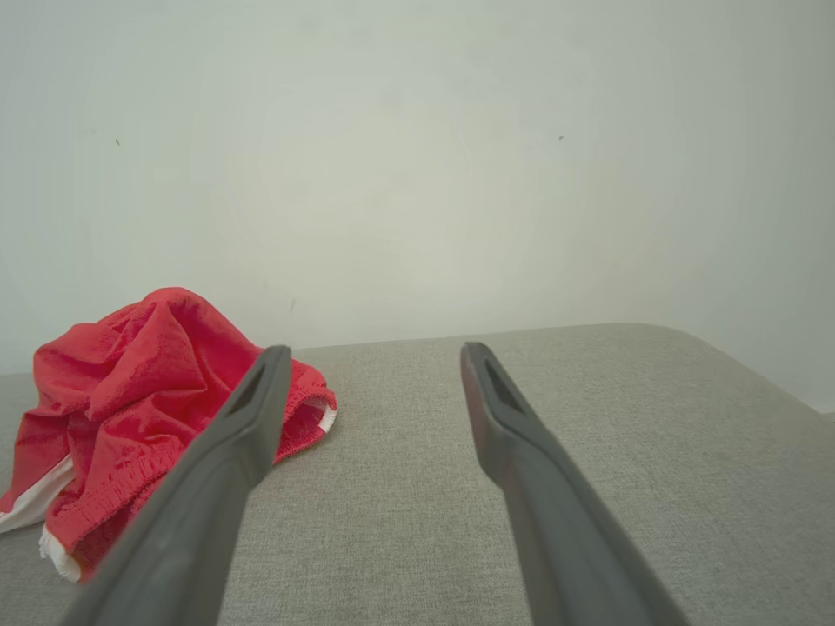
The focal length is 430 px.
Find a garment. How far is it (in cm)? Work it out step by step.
Pixel: (141, 370)
Edge pixels: (11, 529), (196, 295)
Apparent span = √((196 − 11)² + (529 − 295)²) = 298 px
Physical span ≈ 18.4 cm
Depth = focal length × physical span / apparent span = 430 × 18.4 / 298 = 26.6 cm
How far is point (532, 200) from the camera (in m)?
0.573
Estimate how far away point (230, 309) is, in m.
0.629
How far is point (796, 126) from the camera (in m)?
0.533
